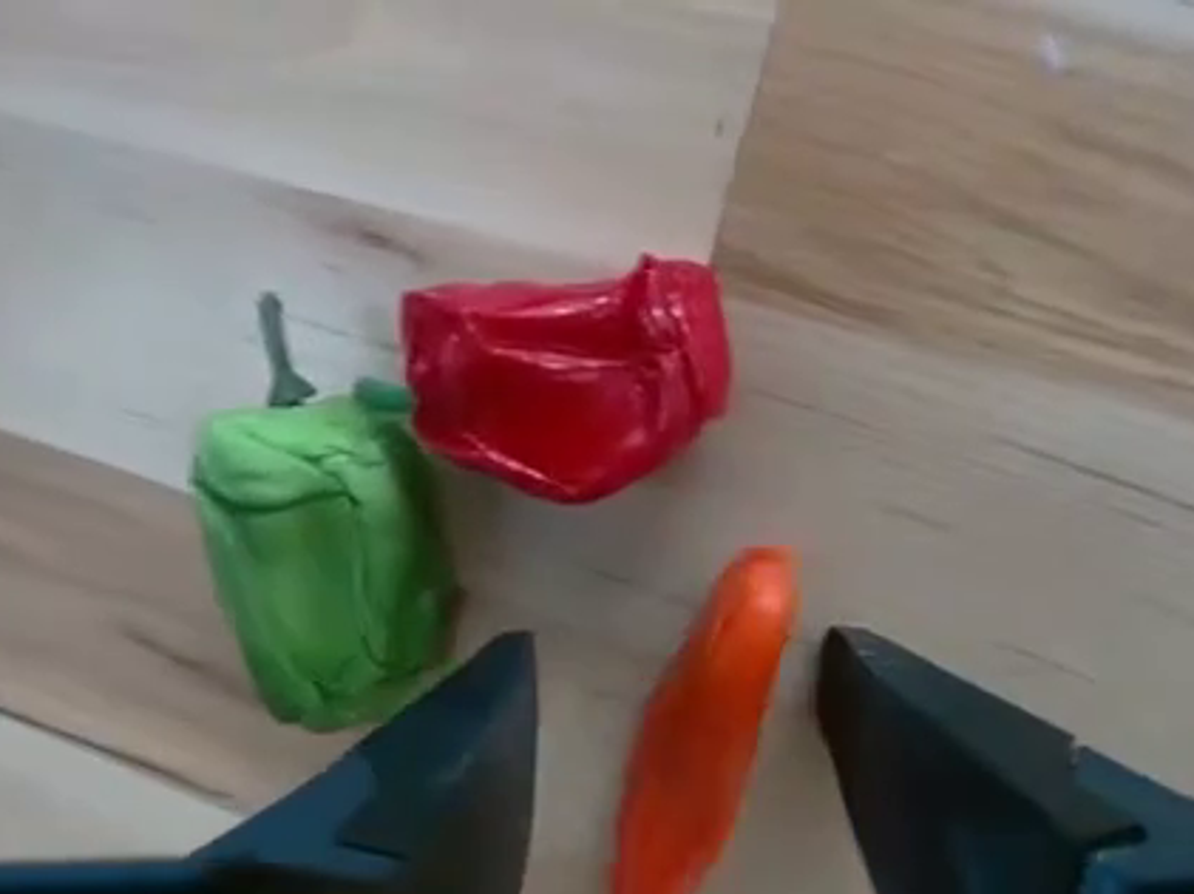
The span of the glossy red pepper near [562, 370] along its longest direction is 32 mm.
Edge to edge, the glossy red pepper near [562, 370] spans 22 mm.
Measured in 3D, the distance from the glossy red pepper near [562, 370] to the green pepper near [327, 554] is 34 mm.
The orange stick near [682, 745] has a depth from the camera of 106 mm.
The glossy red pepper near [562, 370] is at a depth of 90 mm.
